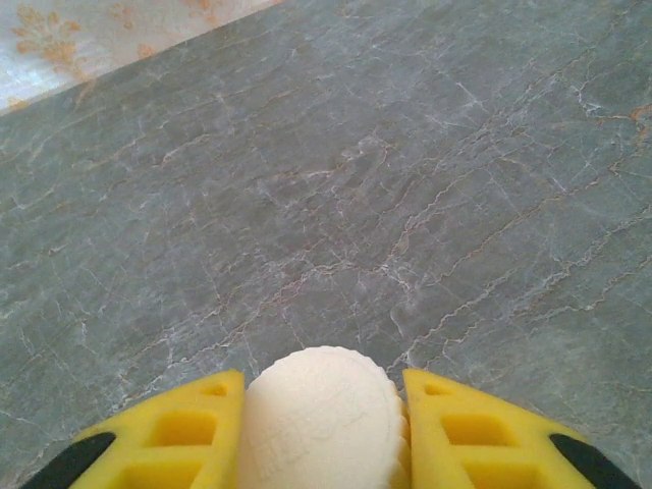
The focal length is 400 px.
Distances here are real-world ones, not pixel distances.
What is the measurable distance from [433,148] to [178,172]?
167 millimetres

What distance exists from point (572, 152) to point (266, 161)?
17.2 cm

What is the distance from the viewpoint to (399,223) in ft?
0.669

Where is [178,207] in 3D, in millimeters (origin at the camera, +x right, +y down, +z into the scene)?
(-96, -21, 251)

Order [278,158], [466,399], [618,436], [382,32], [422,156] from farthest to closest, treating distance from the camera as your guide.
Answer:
[382,32], [278,158], [422,156], [618,436], [466,399]

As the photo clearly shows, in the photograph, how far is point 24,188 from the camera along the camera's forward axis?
30.5 centimetres

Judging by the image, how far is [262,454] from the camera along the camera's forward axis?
0.259ft

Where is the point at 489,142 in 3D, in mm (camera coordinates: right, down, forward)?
(88, -54, 218)

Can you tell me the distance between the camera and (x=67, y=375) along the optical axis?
20.5 cm

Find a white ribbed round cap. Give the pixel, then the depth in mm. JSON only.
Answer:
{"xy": [318, 409], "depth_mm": 84}

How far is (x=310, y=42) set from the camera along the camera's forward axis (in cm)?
31.5

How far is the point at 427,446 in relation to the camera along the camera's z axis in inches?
2.69

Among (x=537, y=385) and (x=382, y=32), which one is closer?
(x=537, y=385)

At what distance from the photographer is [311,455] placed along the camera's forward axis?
7.8cm

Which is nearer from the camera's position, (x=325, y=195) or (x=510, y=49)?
(x=325, y=195)

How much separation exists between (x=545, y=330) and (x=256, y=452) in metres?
0.130

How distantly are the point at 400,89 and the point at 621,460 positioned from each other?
0.220 m

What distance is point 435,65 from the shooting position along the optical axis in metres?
0.263
